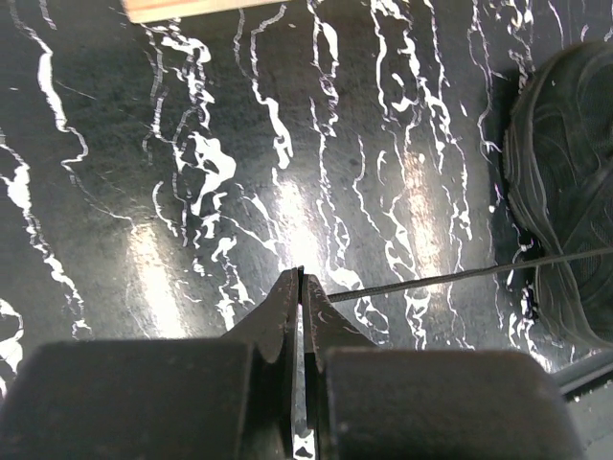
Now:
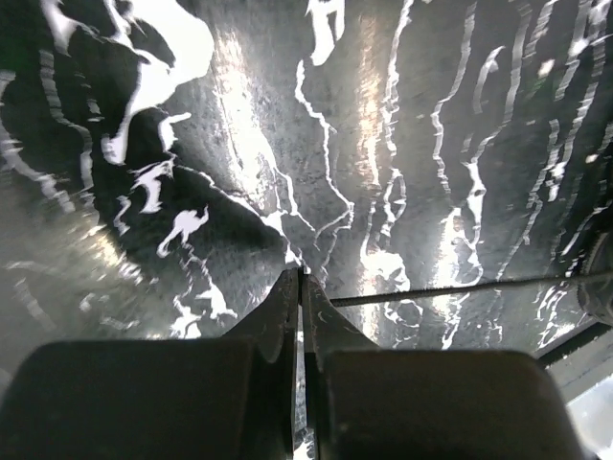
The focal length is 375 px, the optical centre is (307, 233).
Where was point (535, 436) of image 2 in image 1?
on the gripper
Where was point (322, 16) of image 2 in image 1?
[281, 149]
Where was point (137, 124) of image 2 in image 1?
[204, 198]
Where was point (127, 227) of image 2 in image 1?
[198, 245]
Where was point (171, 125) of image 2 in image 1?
[219, 198]
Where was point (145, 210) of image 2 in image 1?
[206, 236]
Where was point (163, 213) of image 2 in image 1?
[214, 239]
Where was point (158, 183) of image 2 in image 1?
[213, 224]
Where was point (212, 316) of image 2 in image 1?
[240, 301]
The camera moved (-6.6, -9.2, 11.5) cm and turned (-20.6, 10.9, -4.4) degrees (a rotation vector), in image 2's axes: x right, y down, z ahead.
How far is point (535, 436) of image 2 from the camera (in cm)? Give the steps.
Match in image 1: it moves with the camera, so can't triangulate
Estimated depth ≈ 3.0 cm
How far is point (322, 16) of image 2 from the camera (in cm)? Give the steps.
Match in image 1: (281, 149)
Lens distortion: small
Without the rotation = (281, 149) rotated by (20.6, -10.9, 4.4) degrees = (210, -24)
Shift in x = 210 - 322 = -112 px
Pixels from centre = 210 - 307 = -97 px
Depth = (focal length * move right - pixels from centre * move ahead) / shift = (375 * (-6.6) - (-97) * 11.5) / (-112) = (-2475 - (-1115.5)) / (-112) = -1359.5 / (-112) = 12.1 cm
